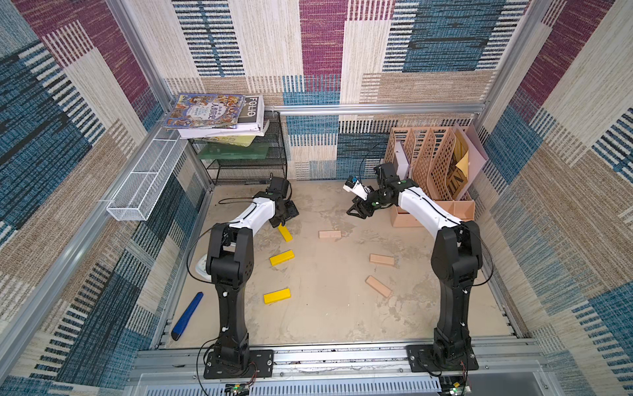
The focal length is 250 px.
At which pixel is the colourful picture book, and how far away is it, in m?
(193, 111), 0.828 m
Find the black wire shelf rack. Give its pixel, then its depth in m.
(226, 160), 1.162 m
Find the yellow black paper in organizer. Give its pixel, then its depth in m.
(457, 176), 1.008 m
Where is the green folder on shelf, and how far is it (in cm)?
(207, 150), 101.4 cm
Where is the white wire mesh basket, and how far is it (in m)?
(136, 195), 0.725 m
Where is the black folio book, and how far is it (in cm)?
(251, 122), 81.5 cm
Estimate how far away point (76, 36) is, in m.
0.592
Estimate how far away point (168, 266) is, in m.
0.936
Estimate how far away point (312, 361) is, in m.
0.768
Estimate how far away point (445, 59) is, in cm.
84.1
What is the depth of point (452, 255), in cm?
54.7
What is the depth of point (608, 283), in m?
0.579
